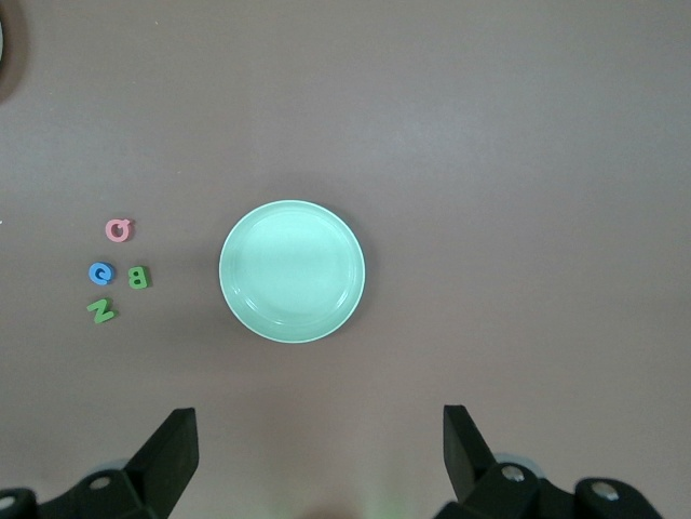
**i need the depth for the surface at x=215, y=353
Options: 142.6 centimetres | 217.3 centimetres | 61.4 centimetres | 93.6 centimetres**
61.4 centimetres

**How long would a straight line from the green plate near x=293, y=271 to the surface at x=215, y=353 be?
Options: 62.1 centimetres | 8.9 centimetres | 17.0 centimetres | 32.5 centimetres**
17.0 centimetres

**So how far away from us is the surface at x=282, y=463 in this picture?
Options: 119.6 centimetres | 64.3 centimetres**
64.3 centimetres

**Tell me the distance from the camera to the green plate near x=293, y=271.
Options: 11.8 centimetres | 58.9 centimetres | 34.4 centimetres | 20.1 centimetres**
58.9 centimetres

**What's the distance from my viewpoint to the surface at x=87, y=225?
Options: 58.4 centimetres | 29.6 centimetres | 82.1 centimetres | 41.6 centimetres**
58.4 centimetres

**Tell me the distance from the camera to the surface at x=468, y=63.
Options: 97.3 centimetres | 54.3 centimetres**
54.3 centimetres

**What distance separates the surface at x=502, y=17 from the camera?
Options: 53.3 centimetres | 77.3 centimetres**
53.3 centimetres

**Checking: how far is the surface at x=501, y=220 from my camera right now?
Options: 40.7 centimetres | 57.8 centimetres**
57.8 centimetres

